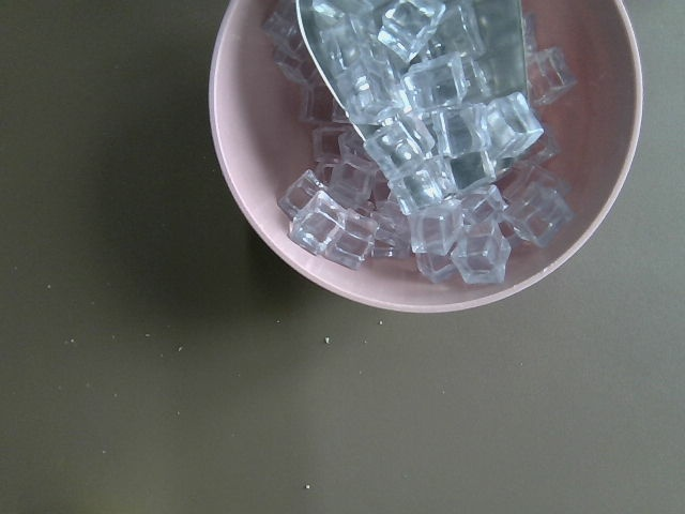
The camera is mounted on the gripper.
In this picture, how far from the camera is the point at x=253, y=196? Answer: 0.246 metres.
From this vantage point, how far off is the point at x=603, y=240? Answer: 0.322 metres.
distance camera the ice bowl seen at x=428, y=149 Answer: 0.235 metres.
